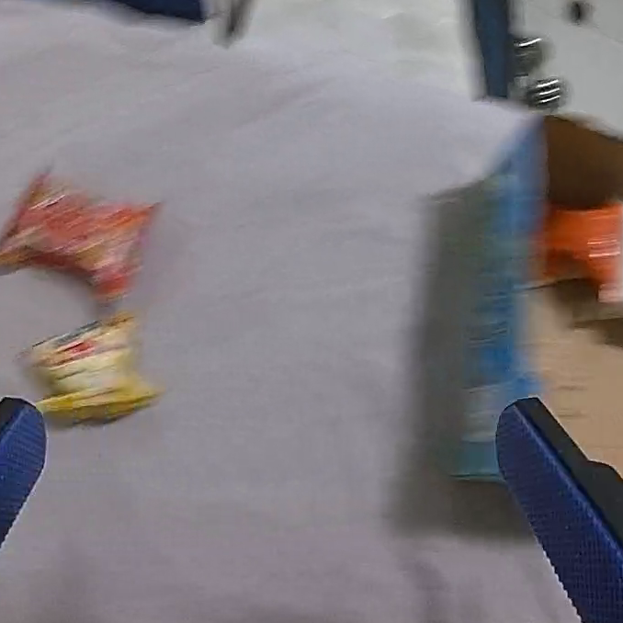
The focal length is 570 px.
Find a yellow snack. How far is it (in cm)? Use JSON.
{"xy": [94, 369], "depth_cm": 35.1}
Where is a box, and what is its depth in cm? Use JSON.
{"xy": [484, 312], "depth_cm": 38.9}
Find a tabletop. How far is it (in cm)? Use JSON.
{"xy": [264, 184], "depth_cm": 45.4}
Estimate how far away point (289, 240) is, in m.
0.437
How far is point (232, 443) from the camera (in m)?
0.371
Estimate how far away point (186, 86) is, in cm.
48.4
